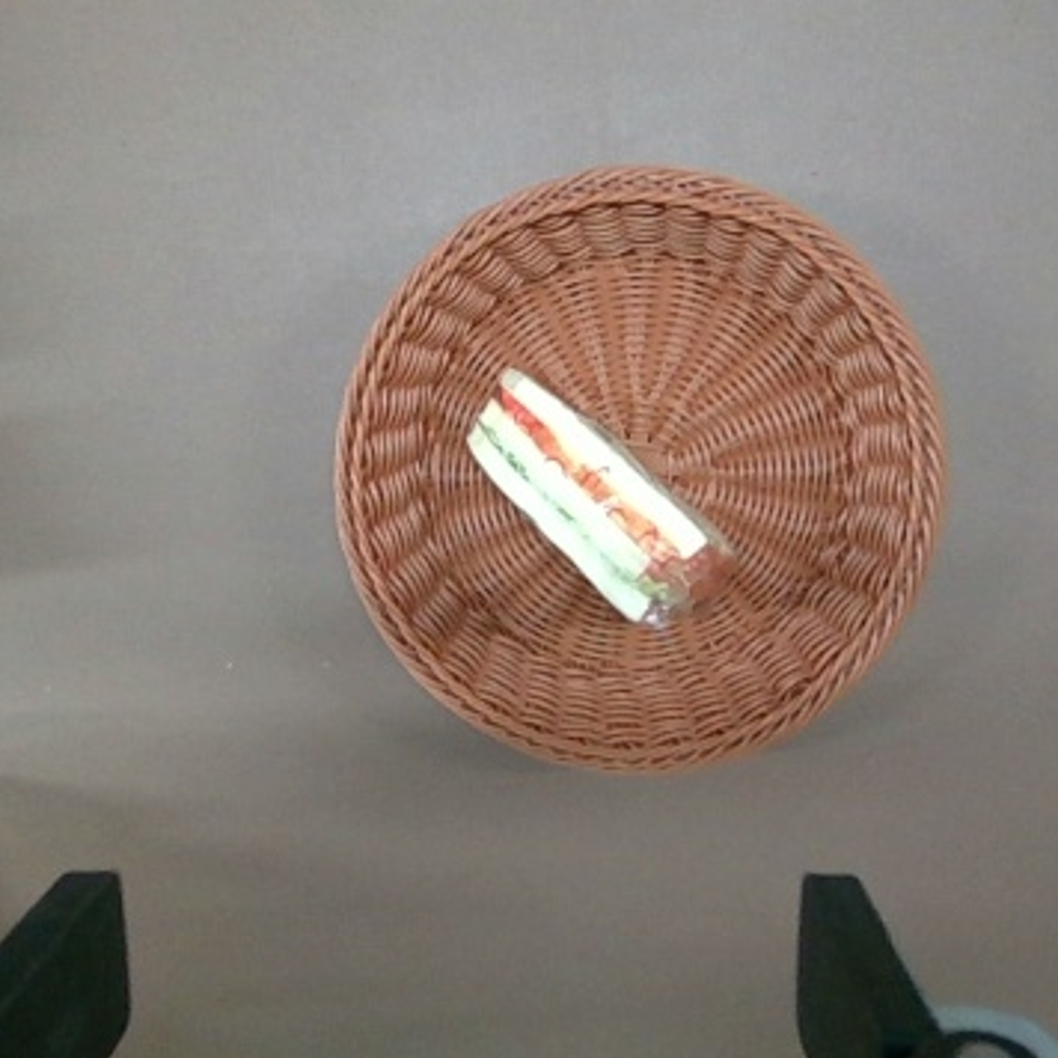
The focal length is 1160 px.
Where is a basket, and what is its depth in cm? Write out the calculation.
Location: (679, 301)
Opposite edges: (505, 740), (775, 201)
Apparent span = √((775 − 505)² + (740 − 201)²) = 603 px
True span ≈ 29.1 cm
Depth = focal length × true span ÷ apparent span = 1160 × 29.1 ÷ 603 = 56.0 cm
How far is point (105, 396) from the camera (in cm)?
61.2
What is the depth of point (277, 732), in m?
0.637
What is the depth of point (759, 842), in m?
0.638
